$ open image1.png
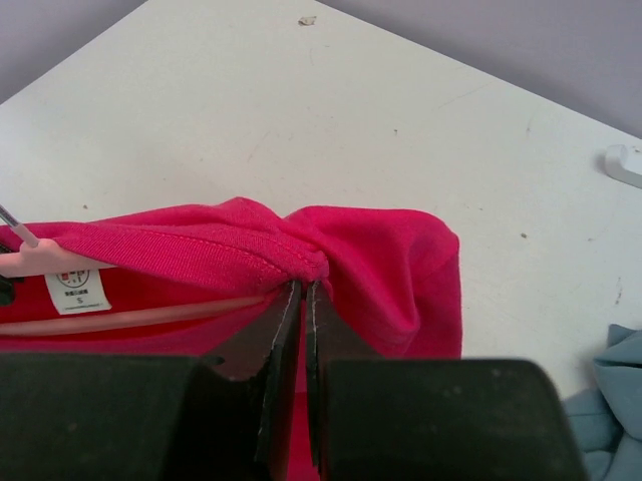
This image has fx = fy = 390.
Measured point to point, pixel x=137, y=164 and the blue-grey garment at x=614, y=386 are 0.580 metres apart.
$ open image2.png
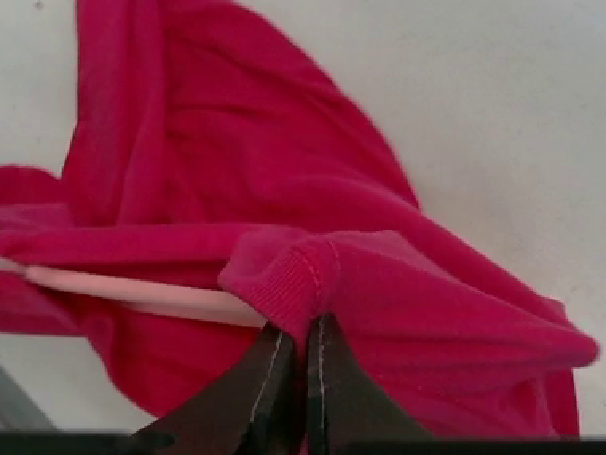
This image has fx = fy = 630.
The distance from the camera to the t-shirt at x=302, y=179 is 0.383 metres.
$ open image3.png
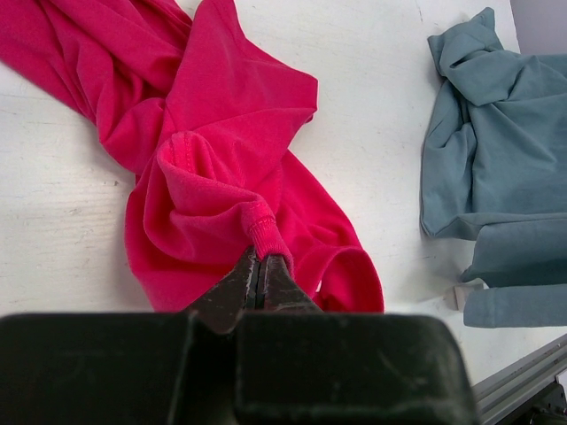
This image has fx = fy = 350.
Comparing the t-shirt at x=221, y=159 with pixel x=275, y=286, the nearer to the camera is pixel x=275, y=286.
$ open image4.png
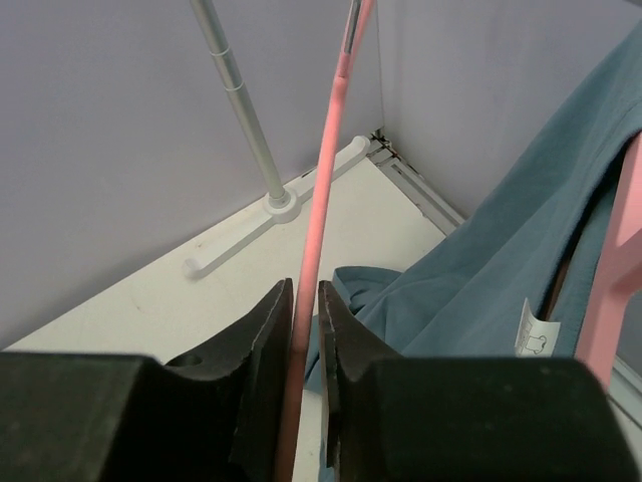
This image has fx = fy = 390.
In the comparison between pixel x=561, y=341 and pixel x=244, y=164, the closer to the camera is pixel x=561, y=341.
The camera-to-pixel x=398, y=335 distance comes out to 0.464 metres.
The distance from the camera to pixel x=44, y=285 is 0.585 metres.
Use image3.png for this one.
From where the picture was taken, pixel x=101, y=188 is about 0.231 metres away.
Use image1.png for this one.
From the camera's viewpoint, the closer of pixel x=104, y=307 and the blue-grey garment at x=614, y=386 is pixel x=104, y=307.
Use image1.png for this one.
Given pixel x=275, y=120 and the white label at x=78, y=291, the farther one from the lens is pixel x=275, y=120.
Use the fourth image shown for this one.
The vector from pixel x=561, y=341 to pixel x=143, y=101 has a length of 0.493 metres.
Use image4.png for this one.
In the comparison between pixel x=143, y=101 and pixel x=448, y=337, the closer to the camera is pixel x=448, y=337.
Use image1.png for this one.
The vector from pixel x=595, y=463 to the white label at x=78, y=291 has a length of 0.409 metres.
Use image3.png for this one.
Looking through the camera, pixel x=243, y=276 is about 0.106 metres away.
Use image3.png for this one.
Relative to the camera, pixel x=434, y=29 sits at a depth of 0.471 metres.
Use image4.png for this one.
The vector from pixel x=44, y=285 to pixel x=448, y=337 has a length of 0.580 metres.
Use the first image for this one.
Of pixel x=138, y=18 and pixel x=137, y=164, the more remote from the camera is pixel x=138, y=18.
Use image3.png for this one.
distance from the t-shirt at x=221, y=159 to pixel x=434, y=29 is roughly 0.415 metres
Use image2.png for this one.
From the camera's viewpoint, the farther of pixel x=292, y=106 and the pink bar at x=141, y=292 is pixel x=292, y=106.
